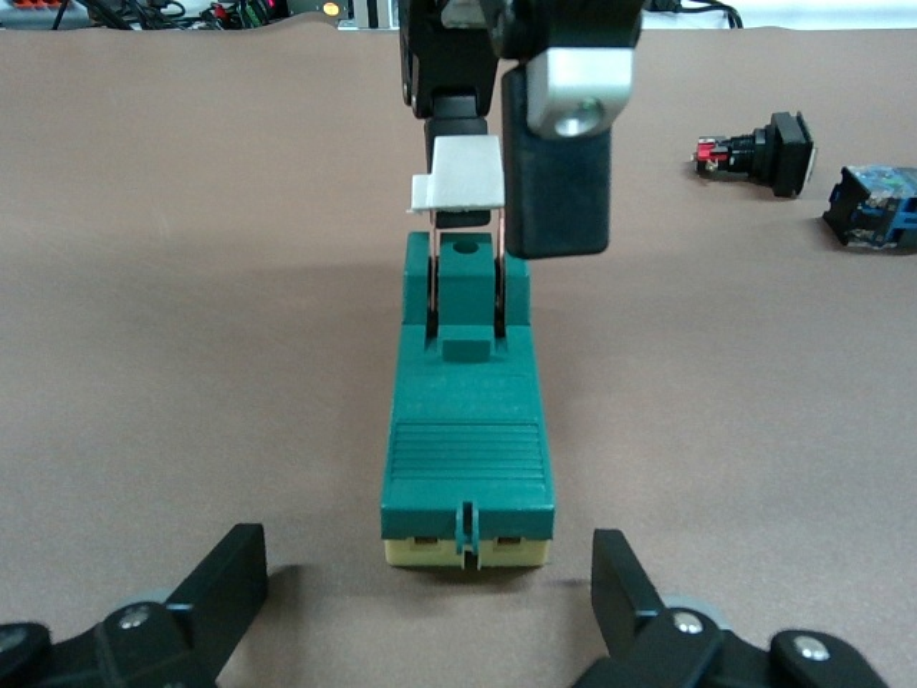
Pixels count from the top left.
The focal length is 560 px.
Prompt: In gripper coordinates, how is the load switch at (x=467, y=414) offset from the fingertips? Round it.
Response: right: 0.01 m, up: 0.04 m and back: 0.00 m

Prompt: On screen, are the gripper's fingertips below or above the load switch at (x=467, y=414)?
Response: below

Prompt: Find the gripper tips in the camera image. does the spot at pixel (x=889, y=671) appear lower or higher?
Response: lower

